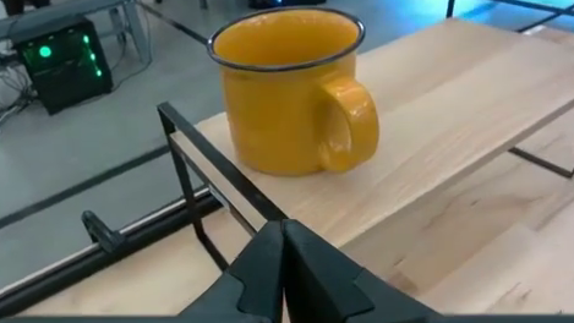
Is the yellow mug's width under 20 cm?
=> Yep
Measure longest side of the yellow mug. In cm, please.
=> 13.6 cm
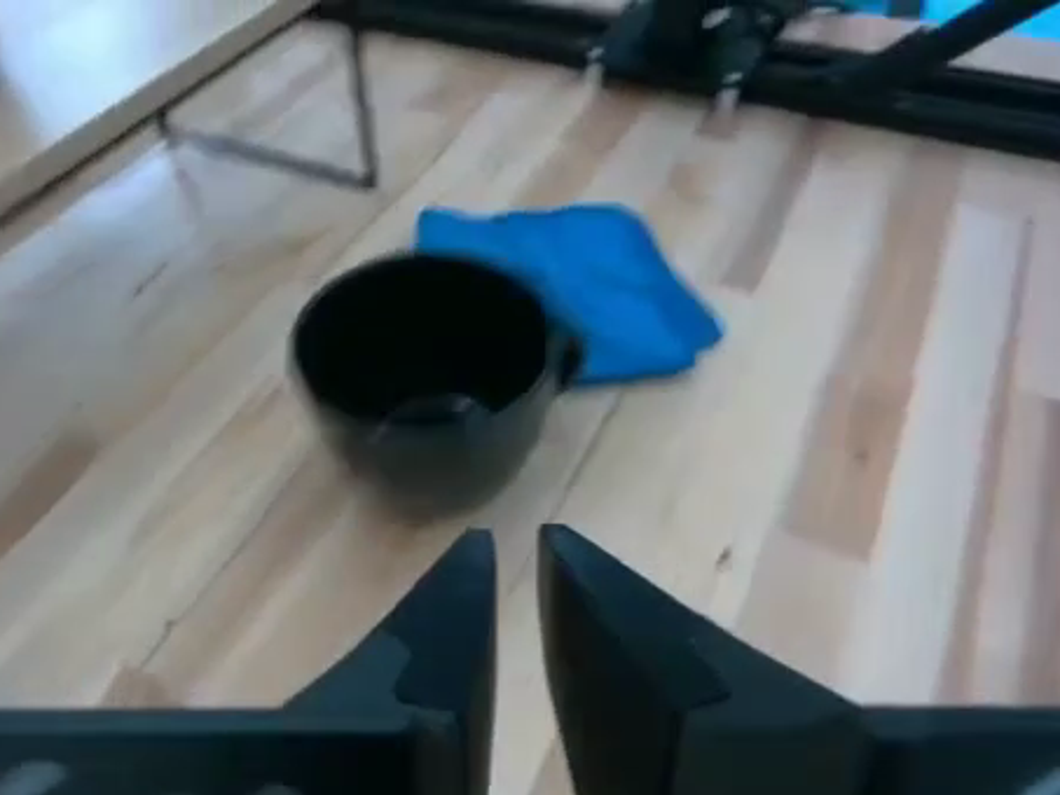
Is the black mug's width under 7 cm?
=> Nope
